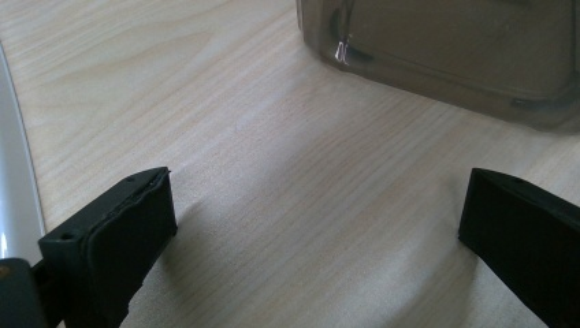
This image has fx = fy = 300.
Input: Please determine how far apart point x=370, y=192 and the white lid at x=12, y=185 are. Round it.
Output: roughly 13 centimetres
Input: Determine whether point x=549, y=152 or point x=107, y=51 is closer to the camera.
Output: point x=549, y=152
Input: Is it point x=480, y=304 or point x=4, y=115 that's farther from the camera?
Output: point x=4, y=115
Input: What depth does the camera see the white lid at x=12, y=185 at? Round it.
Output: roughly 11 centimetres
Input: How far does the camera sit from point x=163, y=116? Round it.
Output: roughly 12 centimetres
Input: Of point x=370, y=192 and point x=266, y=71, which lies nearer to the camera?
Output: point x=370, y=192
